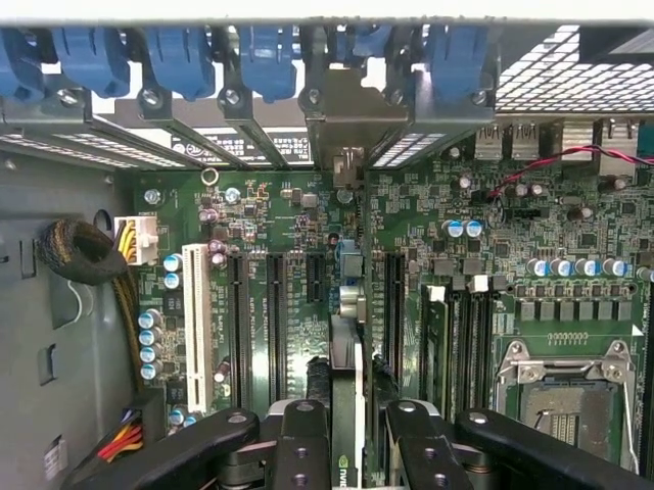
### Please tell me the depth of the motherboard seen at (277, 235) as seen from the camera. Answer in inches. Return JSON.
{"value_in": 8.3}

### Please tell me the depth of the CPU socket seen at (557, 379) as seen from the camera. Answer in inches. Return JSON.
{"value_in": 8.5}

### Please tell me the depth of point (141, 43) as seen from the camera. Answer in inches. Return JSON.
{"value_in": 3.7}

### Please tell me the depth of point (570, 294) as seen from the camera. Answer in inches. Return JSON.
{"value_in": 8.4}

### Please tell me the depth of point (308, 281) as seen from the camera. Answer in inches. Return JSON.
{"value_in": 8.3}

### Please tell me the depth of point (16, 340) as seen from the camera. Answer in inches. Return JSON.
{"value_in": 5.5}

